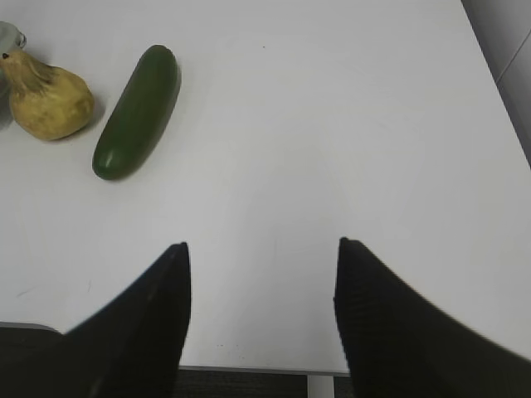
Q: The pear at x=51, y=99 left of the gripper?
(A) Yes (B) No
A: (A)
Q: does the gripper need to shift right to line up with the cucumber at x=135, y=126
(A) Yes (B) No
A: (B)
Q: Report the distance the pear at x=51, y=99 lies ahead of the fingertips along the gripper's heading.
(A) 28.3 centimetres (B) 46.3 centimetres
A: (A)
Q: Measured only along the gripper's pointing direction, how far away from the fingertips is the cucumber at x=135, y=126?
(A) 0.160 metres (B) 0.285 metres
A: (B)
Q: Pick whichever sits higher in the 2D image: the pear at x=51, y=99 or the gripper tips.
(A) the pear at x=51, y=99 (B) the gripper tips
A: (A)
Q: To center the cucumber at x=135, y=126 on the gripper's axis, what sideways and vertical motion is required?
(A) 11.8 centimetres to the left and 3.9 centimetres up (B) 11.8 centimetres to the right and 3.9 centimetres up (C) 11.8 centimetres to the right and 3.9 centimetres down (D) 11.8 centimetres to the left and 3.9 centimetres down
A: (D)
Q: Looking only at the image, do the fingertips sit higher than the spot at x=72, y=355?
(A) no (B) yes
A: (B)
